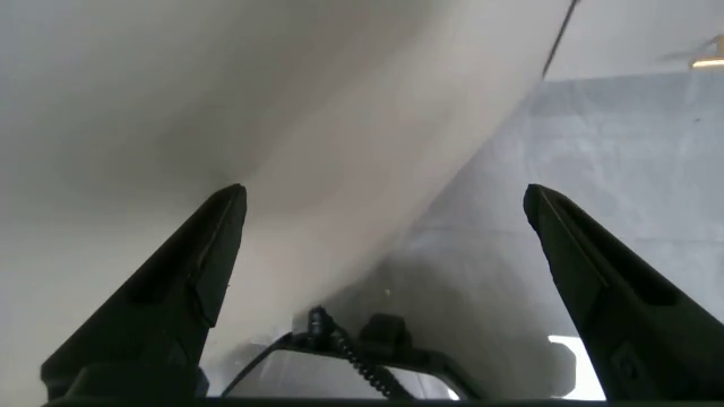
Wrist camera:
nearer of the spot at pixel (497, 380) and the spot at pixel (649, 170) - The spot at pixel (649, 170).
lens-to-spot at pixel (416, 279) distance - 67.8cm.
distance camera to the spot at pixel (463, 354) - 66.5cm.
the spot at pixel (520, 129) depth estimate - 60.8cm.
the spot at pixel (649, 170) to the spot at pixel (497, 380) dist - 42.1cm.
